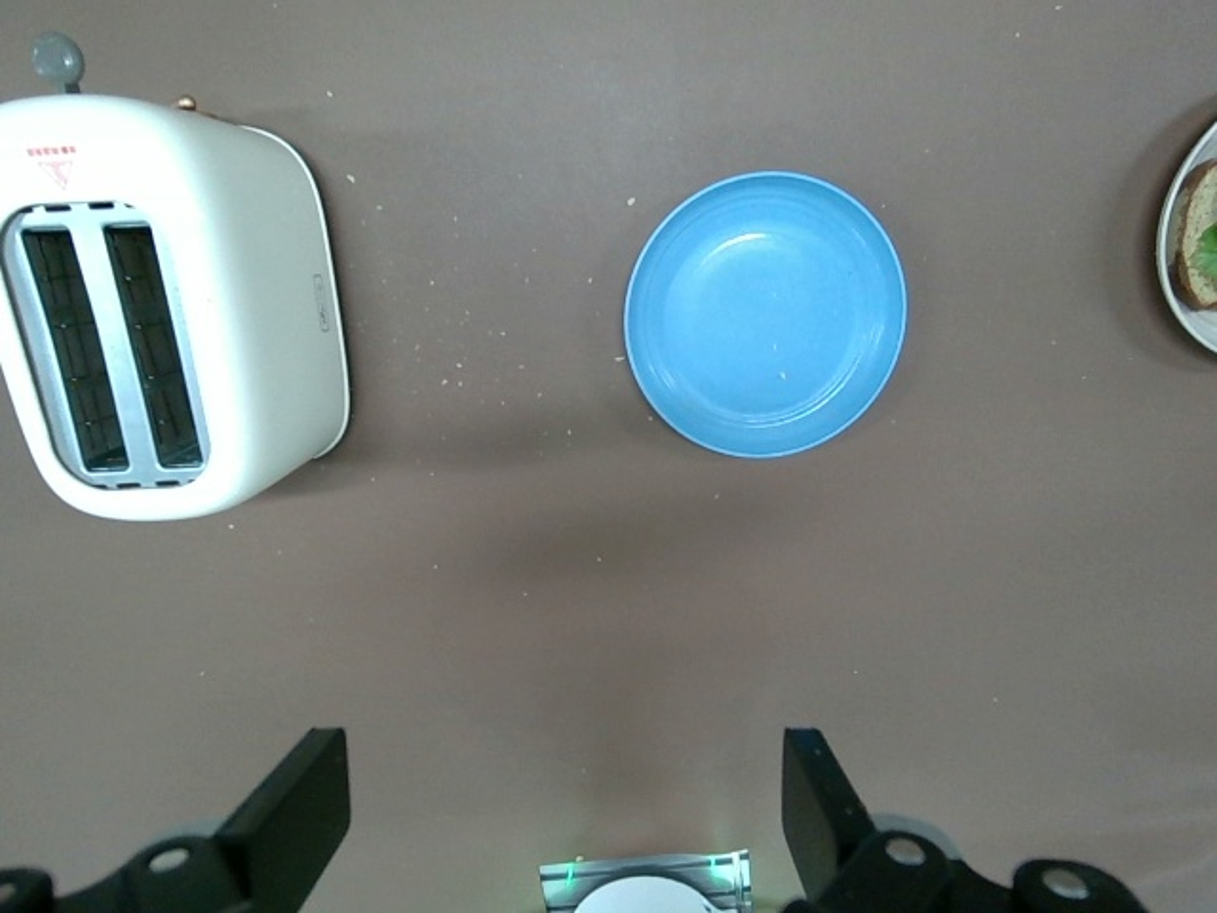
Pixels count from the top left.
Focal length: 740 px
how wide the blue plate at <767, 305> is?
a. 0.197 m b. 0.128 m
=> a. 0.197 m
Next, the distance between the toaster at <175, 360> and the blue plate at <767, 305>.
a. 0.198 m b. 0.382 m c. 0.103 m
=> b. 0.382 m
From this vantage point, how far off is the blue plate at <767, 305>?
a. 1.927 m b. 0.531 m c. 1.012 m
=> b. 0.531 m
